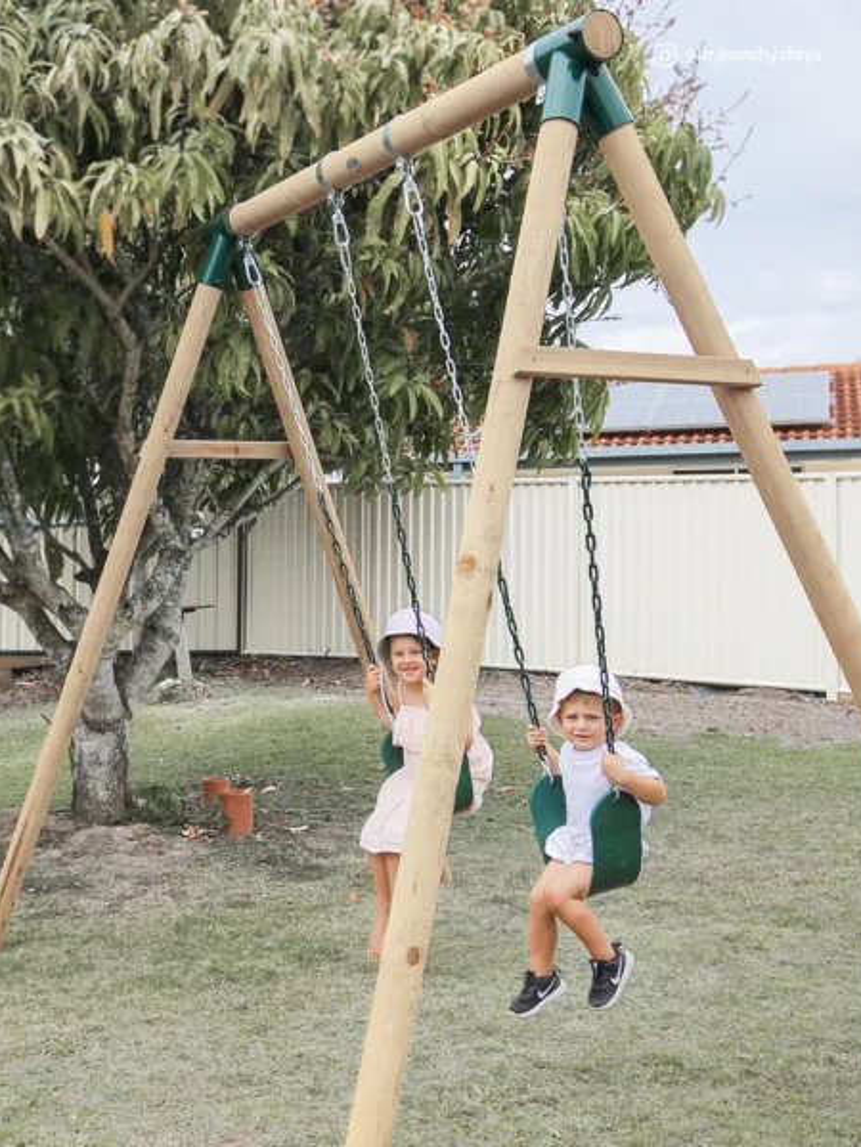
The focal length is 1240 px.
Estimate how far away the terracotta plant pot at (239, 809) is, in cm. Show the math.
Endpoints: (237, 787), (237, 836)
True size ≈ 22.8 cm
Apparent size = 836 − 787 = 49 px
Distance from the camera = focal length × true size / apparent size = 1240 × 22.8 / 49 = 577.0 cm
